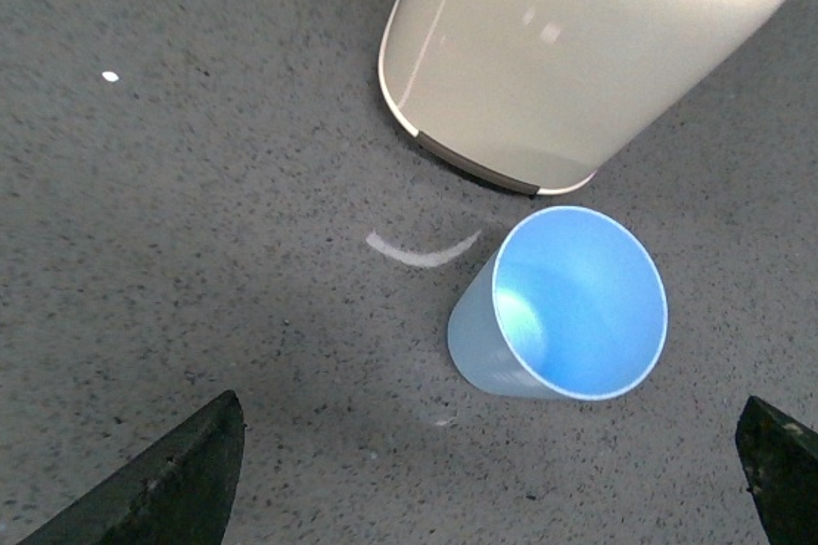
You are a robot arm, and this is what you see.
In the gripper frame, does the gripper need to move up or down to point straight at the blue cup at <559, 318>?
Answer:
Down.
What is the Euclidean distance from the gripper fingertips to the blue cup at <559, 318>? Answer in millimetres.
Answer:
200 millimetres.
